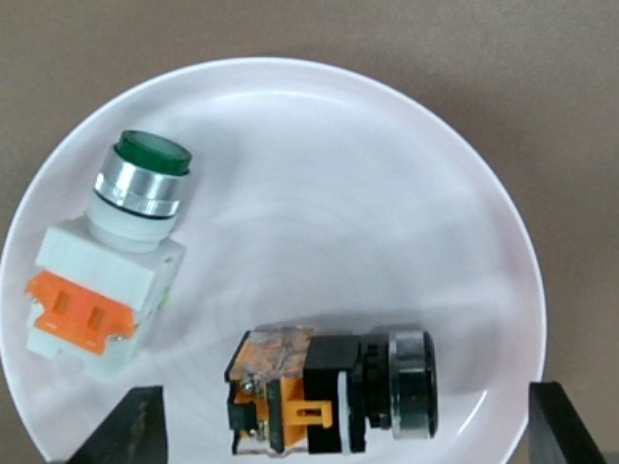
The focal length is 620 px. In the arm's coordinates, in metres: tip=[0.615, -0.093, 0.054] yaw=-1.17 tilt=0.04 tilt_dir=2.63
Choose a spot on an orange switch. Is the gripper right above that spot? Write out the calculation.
Orange switch: pixel (330, 388)
Where the gripper would land: (360, 312)
Offset right in the picture ~ -0.008 m
Offset up in the picture ~ -0.012 m
Picture right, in the arm's axes = (cos(yaw), sin(yaw)) = (cos(-1.17), sin(-1.17)) = (0.390, -0.921)
Picture up, in the arm's axes = (-sin(yaw), cos(yaw)) = (0.921, 0.390)
Move = offset right * picture right + offset up * picture up = -0.008 * (0.390, -0.921) + (-0.012) * (0.921, 0.390) = (-0.014, 0.003) m
Target = tip + move = (0.615, -0.093) + (-0.014, 0.003) = (0.601, -0.090) m
Length of the move = sqrt((-0.014)**2 + 0.003**2) = 0.014 m
Lined up (within 0.02 m)? 0.014 < 0.02, so yes
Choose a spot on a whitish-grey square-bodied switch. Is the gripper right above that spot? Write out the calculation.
Whitish-grey square-bodied switch: pixel (110, 259)
Where the gripper would land: (360, 312)
Offset right in the picture ~ -0.077 m
Offset up in the picture ~ 0.029 m
Picture right, in the arm's axes = (cos(yaw), sin(yaw)) = (cos(-1.17), sin(-1.17)) = (0.390, -0.921)
Picture up, in the arm's axes = (-sin(yaw), cos(yaw)) = (0.921, 0.390)
Move = offset right * picture right + offset up * picture up = -0.077 * (0.390, -0.921) + 0.029 * (0.921, 0.390) = (-0.003, 0.082) m
Target = tip + move = (0.615, -0.093) + (-0.003, 0.082) = (0.612, -0.011) m
Length of the move = sqrt((-0.003)**2 + 0.082**2) = 0.082 m
Lined up (within 0.02 m)? 0.082 >= 0.02, so no
